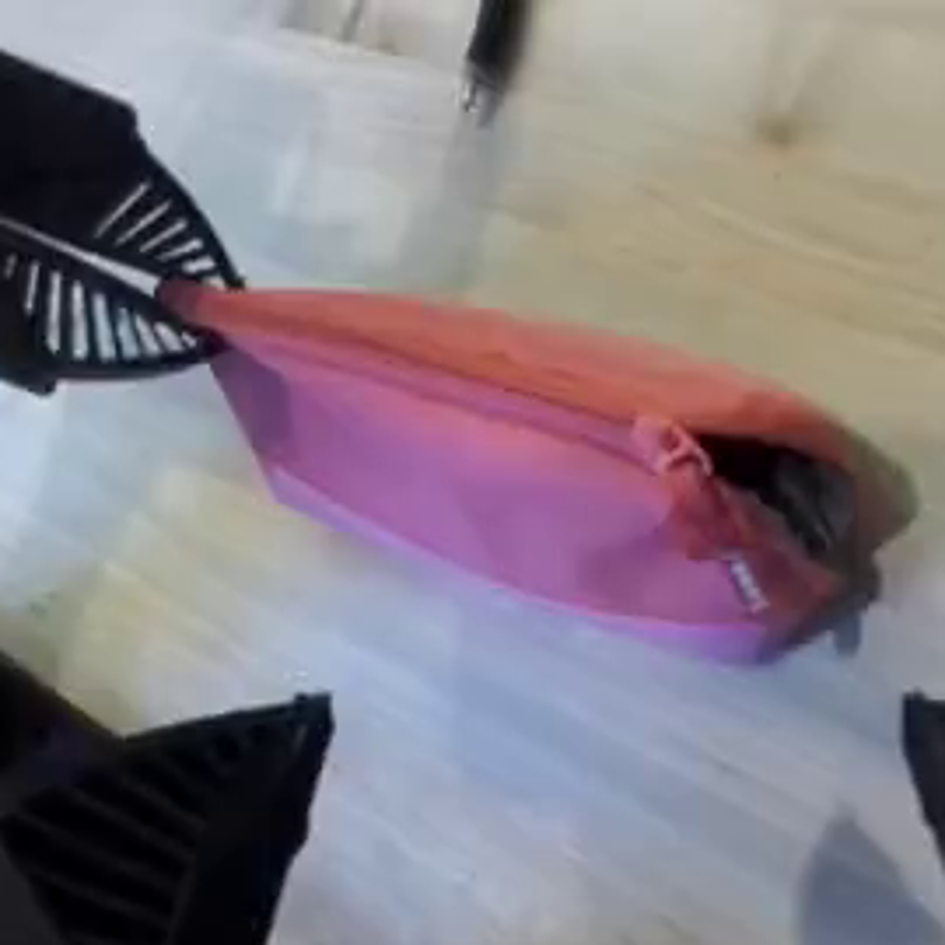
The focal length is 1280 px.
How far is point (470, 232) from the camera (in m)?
0.462
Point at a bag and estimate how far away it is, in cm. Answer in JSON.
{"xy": [554, 456], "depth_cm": 33.3}
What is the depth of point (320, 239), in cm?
49.5
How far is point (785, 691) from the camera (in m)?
0.381
